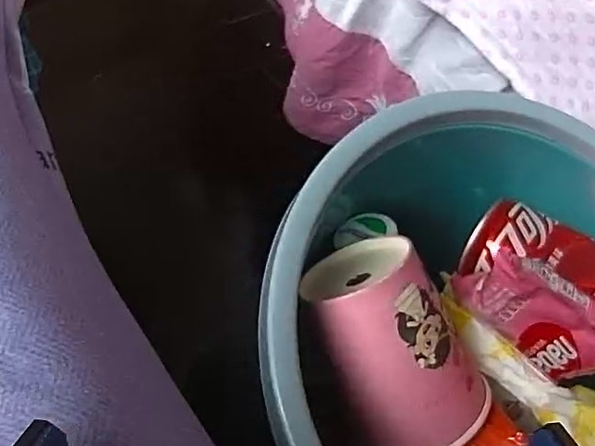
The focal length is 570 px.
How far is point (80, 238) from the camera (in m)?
0.17
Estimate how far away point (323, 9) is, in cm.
41.8
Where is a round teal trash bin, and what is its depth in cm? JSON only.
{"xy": [434, 158], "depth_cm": 26.7}
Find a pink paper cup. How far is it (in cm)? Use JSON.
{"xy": [413, 391], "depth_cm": 22.5}
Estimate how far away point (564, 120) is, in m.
0.25
